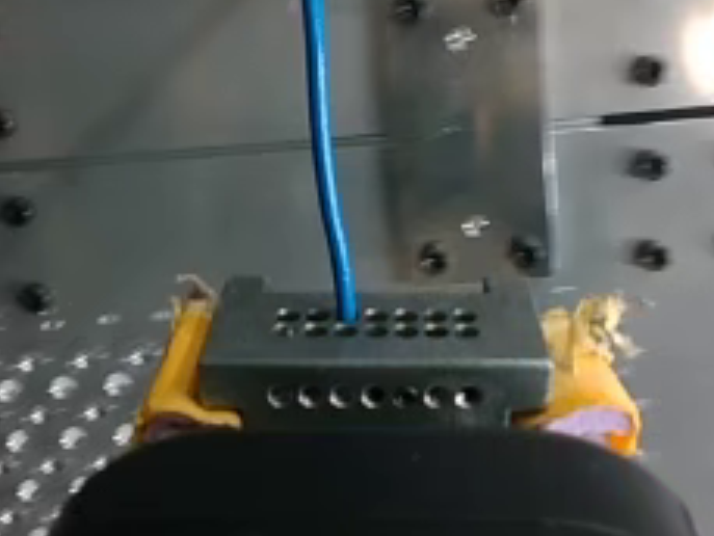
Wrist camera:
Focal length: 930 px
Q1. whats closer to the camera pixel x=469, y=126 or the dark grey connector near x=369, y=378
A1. The dark grey connector near x=369, y=378

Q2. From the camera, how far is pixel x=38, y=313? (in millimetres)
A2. 332 mm

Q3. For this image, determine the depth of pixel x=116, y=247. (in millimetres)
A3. 325 mm

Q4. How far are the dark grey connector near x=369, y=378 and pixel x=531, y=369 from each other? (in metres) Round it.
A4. 0.02 m

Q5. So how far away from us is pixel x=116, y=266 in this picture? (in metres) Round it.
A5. 0.33 m

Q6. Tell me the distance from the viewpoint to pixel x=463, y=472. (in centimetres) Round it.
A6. 8 cm

